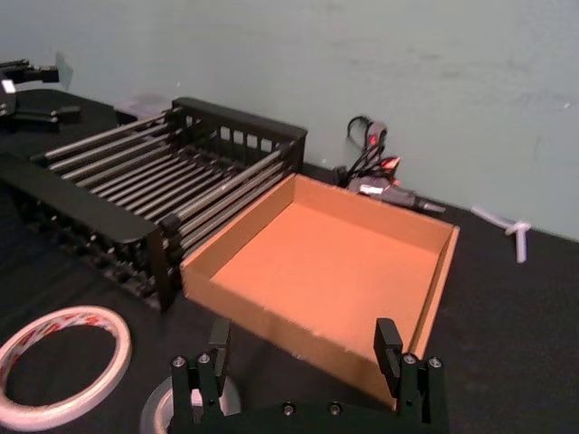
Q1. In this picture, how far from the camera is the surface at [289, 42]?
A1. 0.491 m

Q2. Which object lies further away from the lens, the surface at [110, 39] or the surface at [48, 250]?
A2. the surface at [110, 39]

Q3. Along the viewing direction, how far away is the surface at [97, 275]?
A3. 0.342 m

